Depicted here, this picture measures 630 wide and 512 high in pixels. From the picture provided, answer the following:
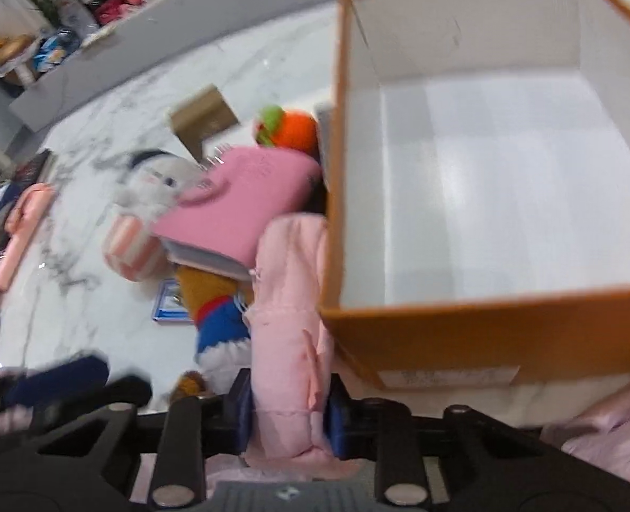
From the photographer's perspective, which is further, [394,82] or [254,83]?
[254,83]

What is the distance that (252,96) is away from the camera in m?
0.45

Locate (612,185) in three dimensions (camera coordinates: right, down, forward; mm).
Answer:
(226, -58, 234)

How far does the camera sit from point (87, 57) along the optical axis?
5.582 ft

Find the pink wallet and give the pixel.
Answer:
(240, 201)

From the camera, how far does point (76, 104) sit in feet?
6.49

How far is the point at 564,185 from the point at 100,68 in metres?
2.27

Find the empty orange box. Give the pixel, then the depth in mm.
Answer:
[509, 343], 139 mm

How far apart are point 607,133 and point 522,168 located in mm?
100

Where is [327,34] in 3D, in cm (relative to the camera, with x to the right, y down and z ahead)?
(2.0, -29.9, 47.5)

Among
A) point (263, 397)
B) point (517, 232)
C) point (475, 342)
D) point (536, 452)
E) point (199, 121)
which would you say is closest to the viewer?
point (536, 452)

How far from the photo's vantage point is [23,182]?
56.7 centimetres

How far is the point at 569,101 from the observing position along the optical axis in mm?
285

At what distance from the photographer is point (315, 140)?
0.29 meters

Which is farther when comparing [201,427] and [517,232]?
[517,232]

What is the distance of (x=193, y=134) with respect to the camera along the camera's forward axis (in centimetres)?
36.8

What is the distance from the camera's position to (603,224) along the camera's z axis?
22.4cm

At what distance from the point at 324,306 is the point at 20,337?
0.46 metres

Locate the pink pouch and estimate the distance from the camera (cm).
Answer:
[292, 332], 11.6 cm

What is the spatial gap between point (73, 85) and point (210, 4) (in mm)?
1026
